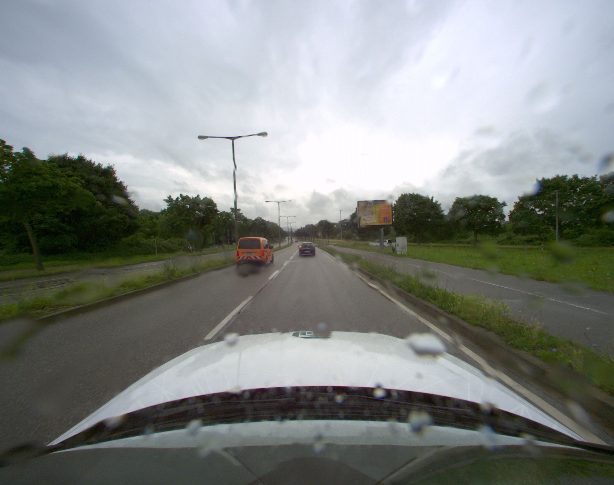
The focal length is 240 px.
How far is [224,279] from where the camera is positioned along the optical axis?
9.58 meters

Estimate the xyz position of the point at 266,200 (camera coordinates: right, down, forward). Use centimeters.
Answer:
(-874, -882, 5150)

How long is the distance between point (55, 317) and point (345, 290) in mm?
6616

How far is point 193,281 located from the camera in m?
9.27

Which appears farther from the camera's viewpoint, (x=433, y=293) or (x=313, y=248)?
(x=313, y=248)

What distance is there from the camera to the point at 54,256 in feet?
80.0

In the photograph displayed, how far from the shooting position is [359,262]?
1334 cm

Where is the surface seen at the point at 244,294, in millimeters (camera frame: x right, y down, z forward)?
(-1785, 1463, 6889)

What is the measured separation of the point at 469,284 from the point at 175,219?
39303 millimetres

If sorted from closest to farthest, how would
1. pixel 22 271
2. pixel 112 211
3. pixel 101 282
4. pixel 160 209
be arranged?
pixel 101 282
pixel 22 271
pixel 112 211
pixel 160 209

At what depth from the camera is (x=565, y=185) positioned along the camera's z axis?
36.3 metres

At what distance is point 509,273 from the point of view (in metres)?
7.96

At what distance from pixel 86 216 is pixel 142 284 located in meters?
27.5

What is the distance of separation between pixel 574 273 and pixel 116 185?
40993 mm

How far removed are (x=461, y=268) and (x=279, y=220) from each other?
144 ft

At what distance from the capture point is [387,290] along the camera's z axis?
7.03m

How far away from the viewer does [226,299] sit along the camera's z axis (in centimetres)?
641

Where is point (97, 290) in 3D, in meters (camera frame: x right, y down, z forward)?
(-5.38, 1.21, 6.19)

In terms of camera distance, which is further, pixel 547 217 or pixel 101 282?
pixel 547 217

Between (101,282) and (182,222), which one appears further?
(182,222)

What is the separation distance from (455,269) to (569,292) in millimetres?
3963

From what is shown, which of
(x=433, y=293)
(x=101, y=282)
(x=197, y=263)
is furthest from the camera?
(x=197, y=263)

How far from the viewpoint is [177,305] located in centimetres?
585
